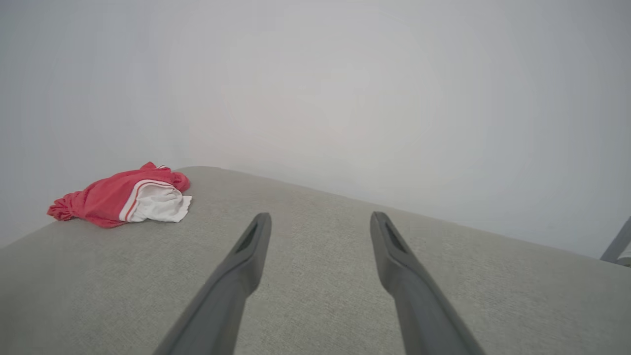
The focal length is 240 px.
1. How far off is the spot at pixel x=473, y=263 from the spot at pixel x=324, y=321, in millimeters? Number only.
213
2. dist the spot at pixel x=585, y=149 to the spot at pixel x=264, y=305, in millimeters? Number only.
562
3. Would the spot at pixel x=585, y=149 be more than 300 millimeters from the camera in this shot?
Yes.
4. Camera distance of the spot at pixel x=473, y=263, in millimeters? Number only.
317
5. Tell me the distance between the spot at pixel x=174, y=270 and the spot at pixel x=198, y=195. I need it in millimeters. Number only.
195
